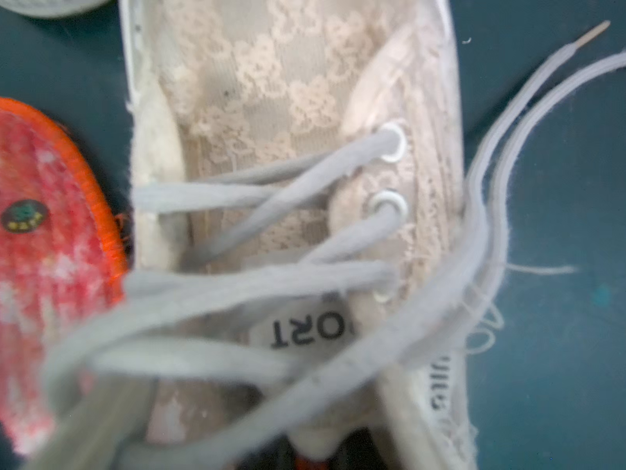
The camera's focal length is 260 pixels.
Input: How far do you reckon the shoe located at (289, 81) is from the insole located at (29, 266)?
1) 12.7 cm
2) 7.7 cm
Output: 1
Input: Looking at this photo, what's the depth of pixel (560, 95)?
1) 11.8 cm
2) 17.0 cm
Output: 1
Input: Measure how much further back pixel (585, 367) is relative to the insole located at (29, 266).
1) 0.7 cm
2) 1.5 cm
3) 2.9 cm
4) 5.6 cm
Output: 3
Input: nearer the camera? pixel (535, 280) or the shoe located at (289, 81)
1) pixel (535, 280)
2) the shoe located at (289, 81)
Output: 2
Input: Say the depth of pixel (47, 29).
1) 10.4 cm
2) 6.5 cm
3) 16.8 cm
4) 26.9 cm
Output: 1
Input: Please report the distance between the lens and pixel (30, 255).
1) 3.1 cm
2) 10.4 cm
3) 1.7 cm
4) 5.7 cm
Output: 2
